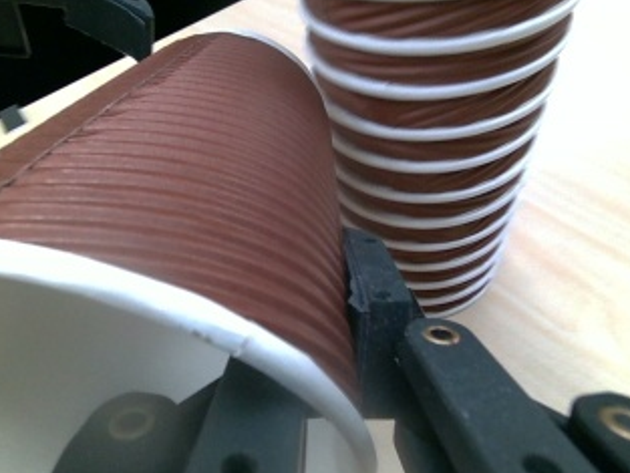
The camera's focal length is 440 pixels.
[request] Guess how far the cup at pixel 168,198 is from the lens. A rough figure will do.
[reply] I'd estimate 64 millimetres.
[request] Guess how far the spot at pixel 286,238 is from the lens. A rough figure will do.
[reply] I'd estimate 74 millimetres.
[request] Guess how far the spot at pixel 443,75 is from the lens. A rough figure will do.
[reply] I'd estimate 123 millimetres.
